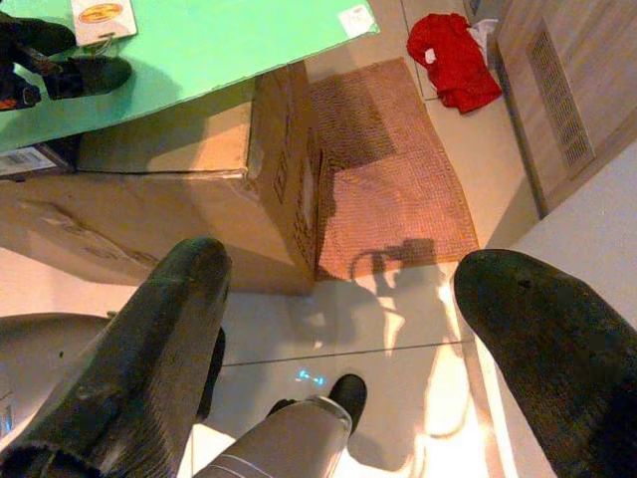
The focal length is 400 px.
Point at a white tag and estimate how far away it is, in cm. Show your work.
Position in the image: (98, 19)
Edge pixels: (75, 23), (134, 16)
Size in the image = sqrt((134 - 75)^2 + (23 - 16)^2) = 59 px
Physical size ≈ 5.2 cm
Depth = focal length * physical size / size in the image = 400 * 5.2 / 59 = 35.3 cm
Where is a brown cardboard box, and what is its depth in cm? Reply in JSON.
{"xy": [222, 164], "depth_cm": 33.3}
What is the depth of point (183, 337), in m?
0.070
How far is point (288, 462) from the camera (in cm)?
26.6
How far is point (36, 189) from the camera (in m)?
0.372
